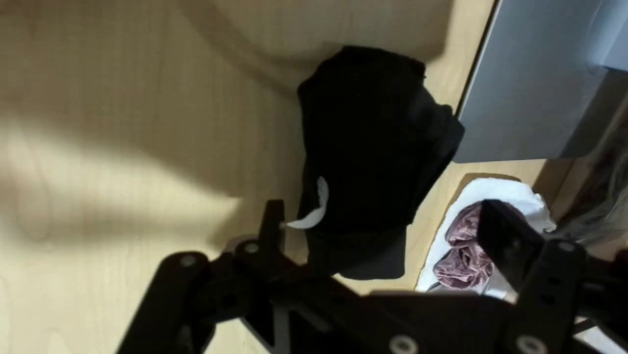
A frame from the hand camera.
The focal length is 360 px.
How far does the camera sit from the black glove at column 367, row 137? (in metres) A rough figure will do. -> 0.19 m
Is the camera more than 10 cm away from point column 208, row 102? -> Yes
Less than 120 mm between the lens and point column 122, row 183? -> No
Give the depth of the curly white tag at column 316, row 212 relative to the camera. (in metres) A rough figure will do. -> 0.21 m
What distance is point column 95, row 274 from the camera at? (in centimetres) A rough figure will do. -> 21 cm
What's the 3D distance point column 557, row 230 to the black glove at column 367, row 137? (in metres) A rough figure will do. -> 0.30 m
